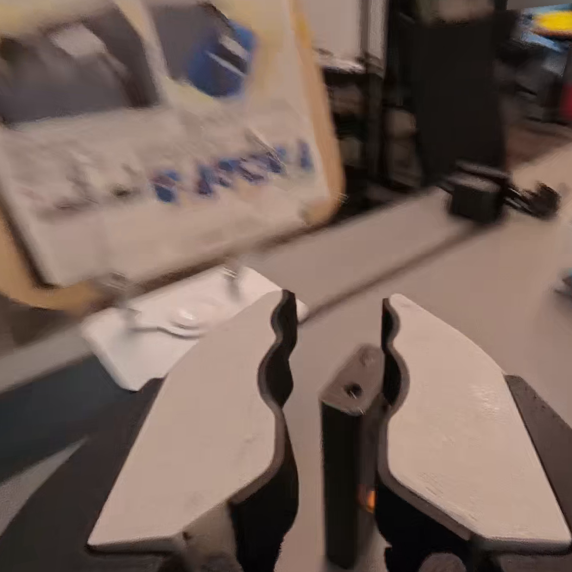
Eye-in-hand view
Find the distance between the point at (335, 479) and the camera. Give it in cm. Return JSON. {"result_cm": 23.2}
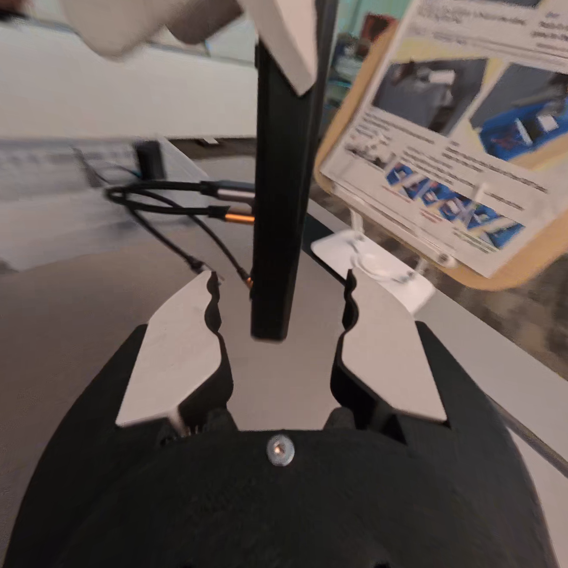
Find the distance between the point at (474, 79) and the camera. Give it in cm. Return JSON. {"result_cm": 27.3}
